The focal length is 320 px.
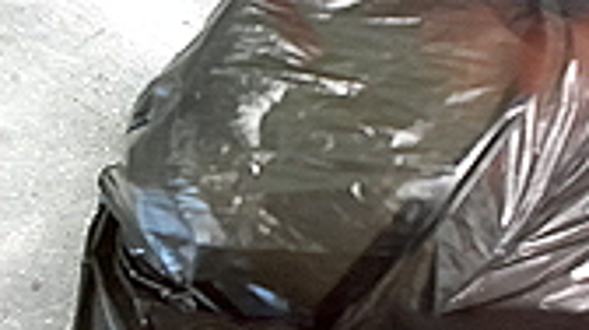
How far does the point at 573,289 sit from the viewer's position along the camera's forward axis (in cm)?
12.5

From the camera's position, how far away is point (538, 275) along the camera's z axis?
126 millimetres

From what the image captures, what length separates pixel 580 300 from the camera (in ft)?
0.413

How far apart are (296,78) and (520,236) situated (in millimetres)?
113

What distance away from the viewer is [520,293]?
125 millimetres

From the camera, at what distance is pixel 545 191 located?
128mm

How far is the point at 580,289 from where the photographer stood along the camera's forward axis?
125 mm

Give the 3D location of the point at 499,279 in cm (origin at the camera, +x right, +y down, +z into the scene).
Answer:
(8.0, 4.5, 12.5)

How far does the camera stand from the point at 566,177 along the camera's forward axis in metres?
0.130

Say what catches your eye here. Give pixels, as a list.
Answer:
- bag [334,159]

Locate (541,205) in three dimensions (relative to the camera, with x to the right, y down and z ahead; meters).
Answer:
(0.100, 0.016, 0.129)

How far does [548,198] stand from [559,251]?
21mm

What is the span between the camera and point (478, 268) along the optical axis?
0.124 metres

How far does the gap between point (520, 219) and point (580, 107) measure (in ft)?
0.171
